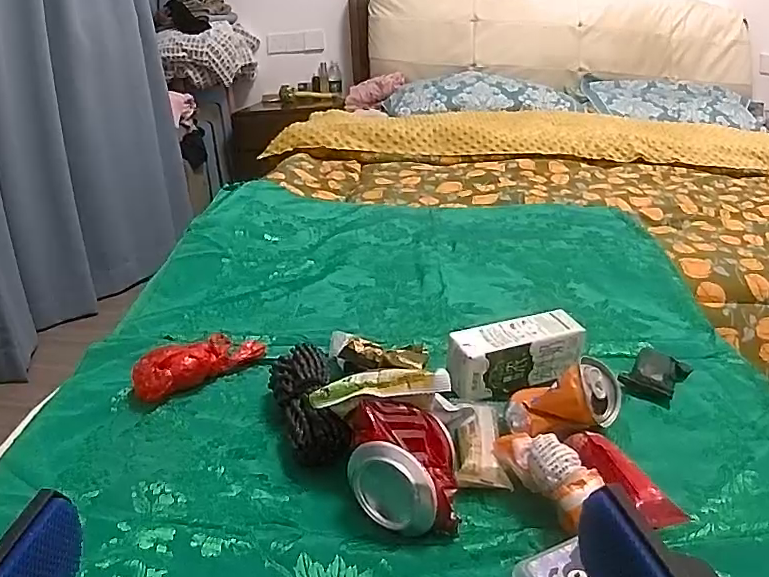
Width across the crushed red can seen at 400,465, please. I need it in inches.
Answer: Maybe 2.6 inches.
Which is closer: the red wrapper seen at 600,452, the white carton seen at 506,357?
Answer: The closer one is the red wrapper.
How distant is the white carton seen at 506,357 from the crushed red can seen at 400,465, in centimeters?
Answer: Just about 17.5 centimeters.
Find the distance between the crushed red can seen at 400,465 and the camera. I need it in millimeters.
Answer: Its depth is about 347 millimeters.
